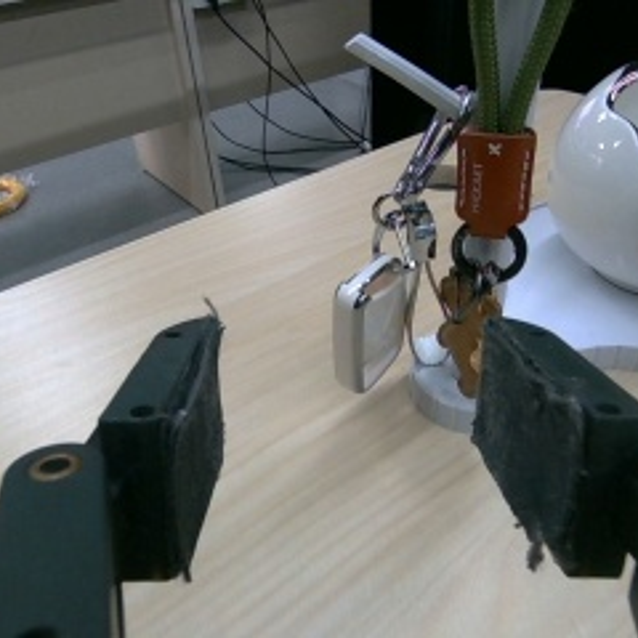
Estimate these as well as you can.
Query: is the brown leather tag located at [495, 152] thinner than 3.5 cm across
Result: yep
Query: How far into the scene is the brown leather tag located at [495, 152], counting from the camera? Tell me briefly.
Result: The brown leather tag located at [495, 152] sits 18.8 cm from the camera.
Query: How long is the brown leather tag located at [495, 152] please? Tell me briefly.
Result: In real life, the brown leather tag located at [495, 152] is about 3.7 cm long.
